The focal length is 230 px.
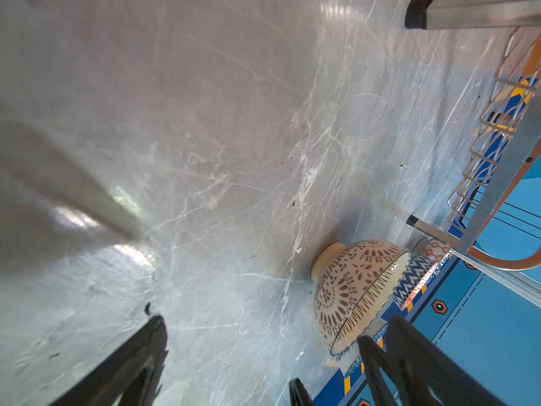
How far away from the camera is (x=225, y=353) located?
20.9cm

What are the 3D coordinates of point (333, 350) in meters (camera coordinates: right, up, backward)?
(0.054, -0.117, -0.194)

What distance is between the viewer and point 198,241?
128 millimetres

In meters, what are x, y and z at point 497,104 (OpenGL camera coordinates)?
(0.394, 0.159, -0.378)

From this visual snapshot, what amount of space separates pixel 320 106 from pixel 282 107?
2.9 centimetres

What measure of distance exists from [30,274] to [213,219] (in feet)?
0.234

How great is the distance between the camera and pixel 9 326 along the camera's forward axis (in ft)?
0.304

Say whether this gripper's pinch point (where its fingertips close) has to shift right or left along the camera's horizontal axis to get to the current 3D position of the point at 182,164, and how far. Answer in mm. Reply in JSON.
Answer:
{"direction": "left", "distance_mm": 41}

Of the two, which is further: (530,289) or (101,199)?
(530,289)

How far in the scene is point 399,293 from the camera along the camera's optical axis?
42.3cm

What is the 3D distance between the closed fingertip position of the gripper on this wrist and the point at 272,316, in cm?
14.8

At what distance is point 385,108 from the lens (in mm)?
176

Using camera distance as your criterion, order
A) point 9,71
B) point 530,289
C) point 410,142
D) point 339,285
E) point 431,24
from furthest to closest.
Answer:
point 530,289, point 410,142, point 339,285, point 431,24, point 9,71

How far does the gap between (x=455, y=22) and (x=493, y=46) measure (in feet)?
0.663

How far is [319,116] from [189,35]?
0.082 metres

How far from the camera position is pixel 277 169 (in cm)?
13.7

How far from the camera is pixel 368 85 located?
5.92 inches

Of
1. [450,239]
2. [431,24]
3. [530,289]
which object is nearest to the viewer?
[431,24]

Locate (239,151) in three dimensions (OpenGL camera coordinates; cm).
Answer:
(-1.6, 2.5, -11.5)

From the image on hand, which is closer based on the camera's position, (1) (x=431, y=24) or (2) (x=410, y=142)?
(1) (x=431, y=24)

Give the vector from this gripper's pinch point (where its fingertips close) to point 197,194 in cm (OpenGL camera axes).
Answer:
(-3.8, 5.3, -1.8)

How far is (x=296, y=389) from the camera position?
0.155m

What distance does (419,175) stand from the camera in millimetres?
304

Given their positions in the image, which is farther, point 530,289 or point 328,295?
point 530,289

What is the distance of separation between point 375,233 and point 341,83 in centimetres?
22.4

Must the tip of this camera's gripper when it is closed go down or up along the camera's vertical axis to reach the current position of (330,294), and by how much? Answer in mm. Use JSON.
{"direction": "down", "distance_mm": 23}

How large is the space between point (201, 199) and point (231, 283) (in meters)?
0.073
